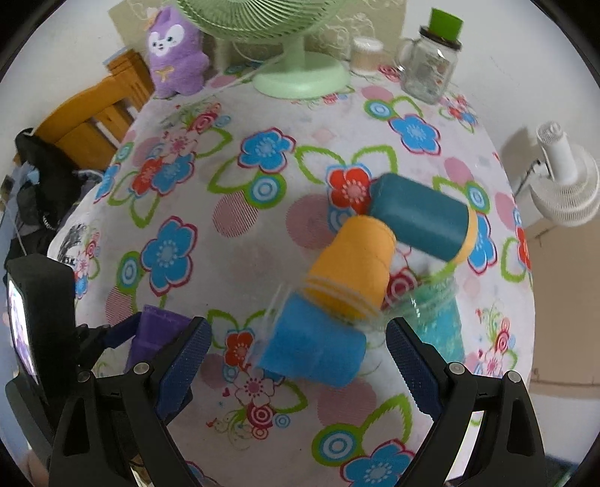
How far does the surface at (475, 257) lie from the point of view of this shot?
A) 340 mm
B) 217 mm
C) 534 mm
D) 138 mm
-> B
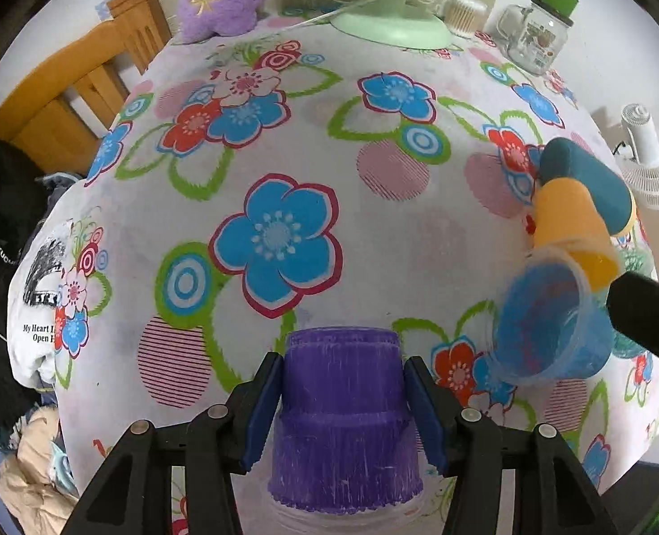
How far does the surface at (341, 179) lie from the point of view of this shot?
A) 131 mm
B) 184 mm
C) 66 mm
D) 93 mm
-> B
